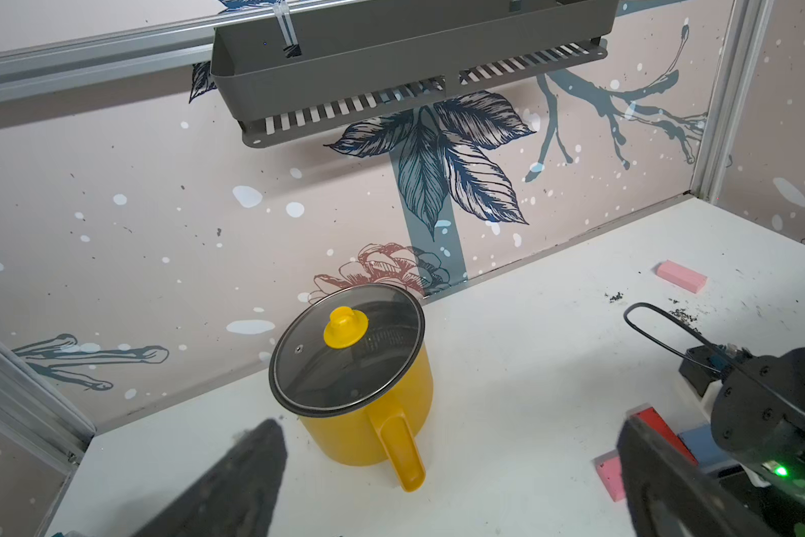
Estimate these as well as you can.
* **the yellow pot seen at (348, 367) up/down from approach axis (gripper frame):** 7.0 in down
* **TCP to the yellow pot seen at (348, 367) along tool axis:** 7.6 in
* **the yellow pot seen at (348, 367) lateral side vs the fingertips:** left
